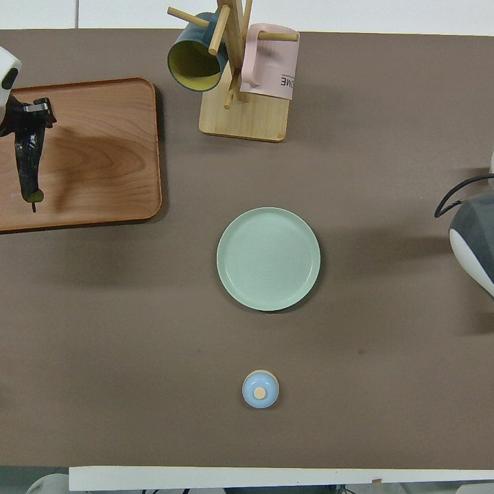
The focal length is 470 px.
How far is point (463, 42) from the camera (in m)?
0.88
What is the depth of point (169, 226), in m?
0.85
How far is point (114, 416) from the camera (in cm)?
82.1
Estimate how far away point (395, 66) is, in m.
0.88
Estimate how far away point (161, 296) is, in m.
0.85
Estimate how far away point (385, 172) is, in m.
0.87
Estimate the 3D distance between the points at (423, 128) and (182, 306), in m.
0.55
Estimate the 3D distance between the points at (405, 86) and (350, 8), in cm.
18.3
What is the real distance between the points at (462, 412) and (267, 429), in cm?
34.6
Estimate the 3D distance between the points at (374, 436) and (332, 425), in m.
0.07
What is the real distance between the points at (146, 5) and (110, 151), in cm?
29.1
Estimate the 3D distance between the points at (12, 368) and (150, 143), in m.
0.47
